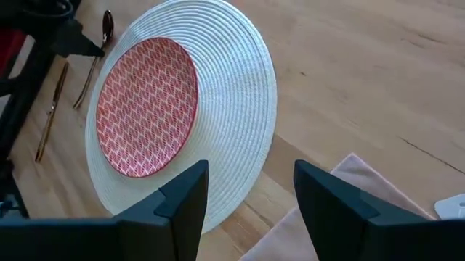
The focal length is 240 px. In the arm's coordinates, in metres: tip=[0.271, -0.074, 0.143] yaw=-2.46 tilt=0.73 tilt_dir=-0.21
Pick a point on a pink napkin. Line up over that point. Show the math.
Pink napkin: pixel (285, 245)
Where the gripper would land: (317, 174)
Error right in the picture ≈ -0.036 m
Error up in the picture ≈ -0.073 m
Picture right, in the arm's axes = (cos(yaw), sin(yaw)) = (cos(-2.46), sin(-2.46)) = (-0.777, -0.630)
Picture up, in the arm's axes = (-sin(yaw), cos(yaw)) = (0.630, -0.777)
Move = error right * picture right + error up * picture up = -0.036 * (-0.777, -0.630) + (-0.073) * (0.630, -0.777) = (-0.018, 0.079) m
Goal = tip + move = (0.271, -0.074) + (-0.018, 0.079) = (0.253, 0.005) m
Distance to move = sqrt((-0.018)^2 + 0.079^2) = 0.081 m
Lined up to begin with (within 0.02 m)? 0.081 >= 0.02, so no
